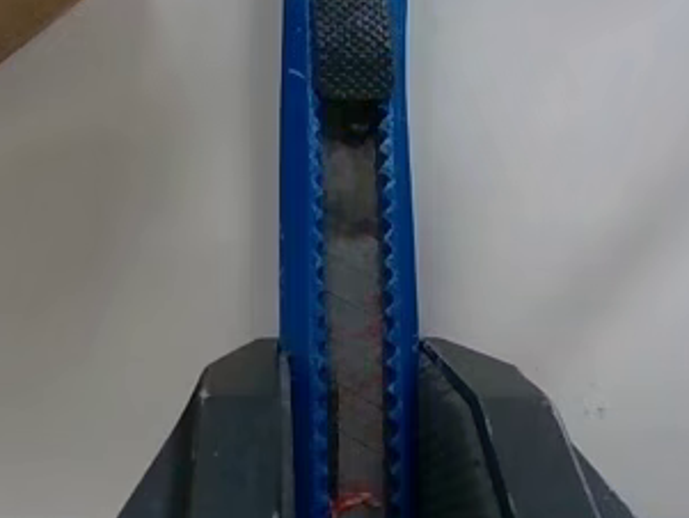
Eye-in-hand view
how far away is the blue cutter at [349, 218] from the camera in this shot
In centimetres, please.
10.1 centimetres

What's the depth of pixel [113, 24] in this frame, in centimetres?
12.3 centimetres

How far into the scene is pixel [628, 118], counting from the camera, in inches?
4.7 inches

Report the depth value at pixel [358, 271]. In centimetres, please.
9.9 centimetres

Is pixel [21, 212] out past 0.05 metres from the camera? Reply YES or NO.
YES

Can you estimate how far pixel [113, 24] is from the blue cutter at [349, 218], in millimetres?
47 millimetres

